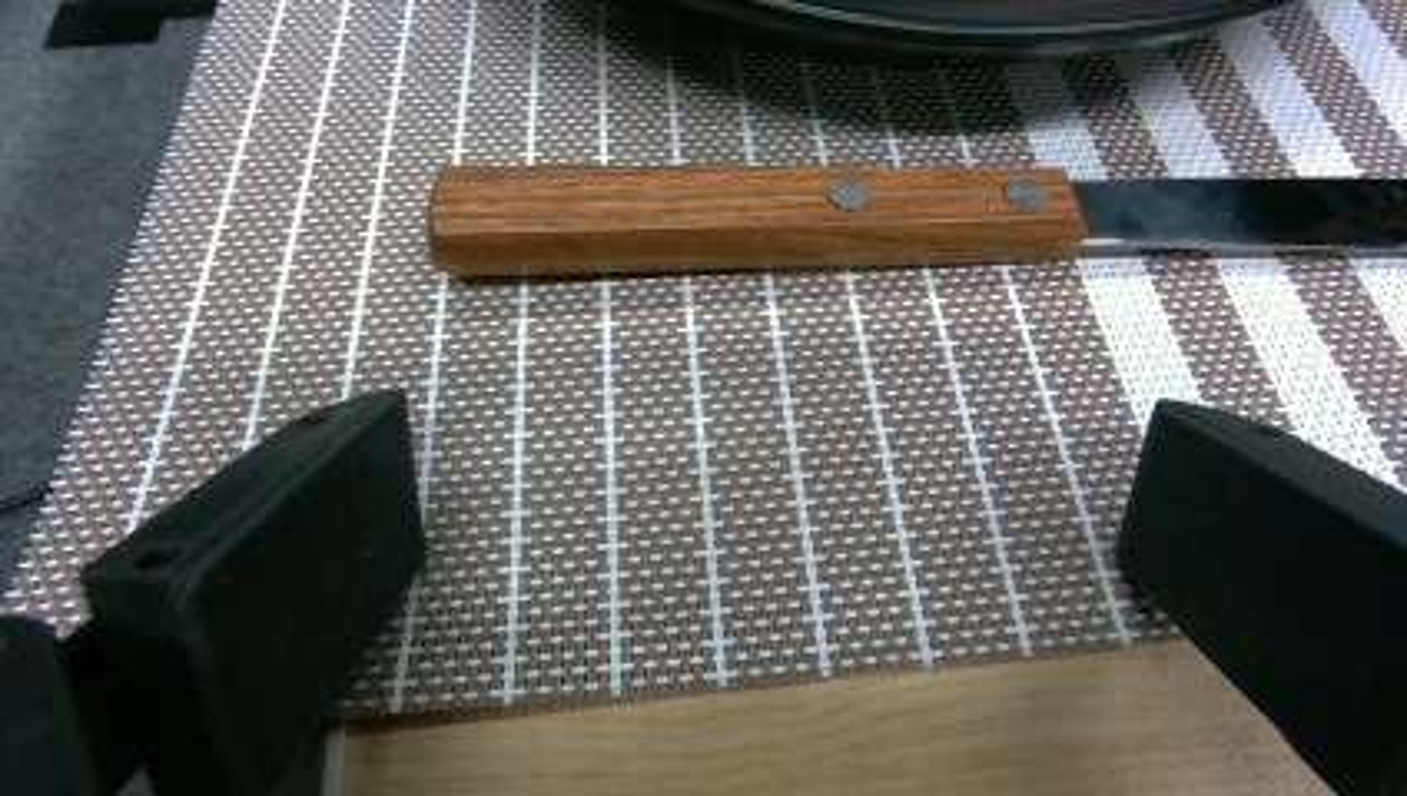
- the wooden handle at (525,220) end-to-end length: 10 cm
